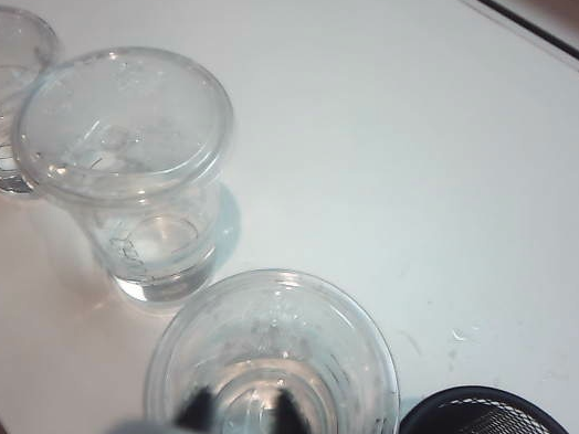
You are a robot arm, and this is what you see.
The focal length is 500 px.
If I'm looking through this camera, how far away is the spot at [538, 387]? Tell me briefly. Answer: It's about 12.7 in away.
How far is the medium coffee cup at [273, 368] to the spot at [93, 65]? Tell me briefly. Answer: ~6.5 in
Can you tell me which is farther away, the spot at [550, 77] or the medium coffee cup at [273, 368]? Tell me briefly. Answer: I'd go with the spot at [550, 77].
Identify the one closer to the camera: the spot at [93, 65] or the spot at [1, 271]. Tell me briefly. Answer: Looks like the spot at [93, 65].
